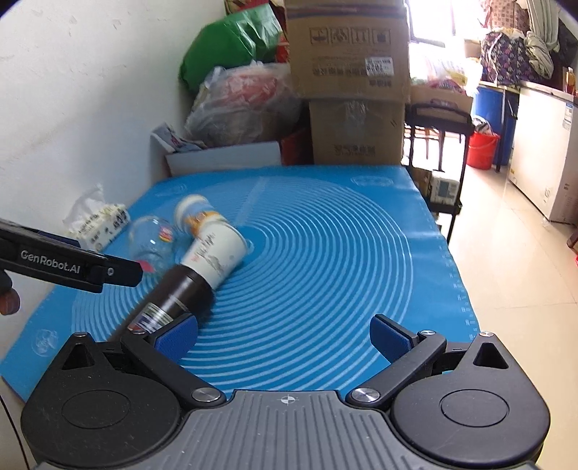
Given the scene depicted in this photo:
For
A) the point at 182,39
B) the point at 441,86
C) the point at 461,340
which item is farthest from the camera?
the point at 182,39

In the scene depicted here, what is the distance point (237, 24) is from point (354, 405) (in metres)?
0.929

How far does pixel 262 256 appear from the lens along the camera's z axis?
0.380 meters

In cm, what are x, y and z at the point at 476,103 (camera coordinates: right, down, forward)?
(161.8, -129.3, 161.5)

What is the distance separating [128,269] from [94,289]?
0.134ft

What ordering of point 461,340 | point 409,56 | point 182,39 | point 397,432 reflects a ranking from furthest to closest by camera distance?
point 182,39
point 409,56
point 461,340
point 397,432

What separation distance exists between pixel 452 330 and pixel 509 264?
102.8cm

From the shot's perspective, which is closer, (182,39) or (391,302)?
(391,302)

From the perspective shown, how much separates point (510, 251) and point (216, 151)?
1294 mm

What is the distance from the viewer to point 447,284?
292 millimetres

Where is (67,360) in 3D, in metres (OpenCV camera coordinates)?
(-0.073, 0.035, 0.062)

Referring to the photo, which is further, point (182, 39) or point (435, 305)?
point (182, 39)

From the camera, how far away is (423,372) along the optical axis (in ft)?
0.231

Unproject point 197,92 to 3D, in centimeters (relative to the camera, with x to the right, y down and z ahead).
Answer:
(-30.3, -54.8, 75.9)

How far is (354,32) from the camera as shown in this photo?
401mm

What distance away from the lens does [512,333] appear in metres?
0.645

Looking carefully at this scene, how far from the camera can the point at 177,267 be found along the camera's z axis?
282 millimetres

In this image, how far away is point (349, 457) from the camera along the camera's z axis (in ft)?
0.127

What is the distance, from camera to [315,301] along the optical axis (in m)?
0.303

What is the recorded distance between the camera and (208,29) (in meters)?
0.585

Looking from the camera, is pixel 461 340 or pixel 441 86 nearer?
pixel 461 340

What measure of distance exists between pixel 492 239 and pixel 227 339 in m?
1.309

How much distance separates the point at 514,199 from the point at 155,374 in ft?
6.645
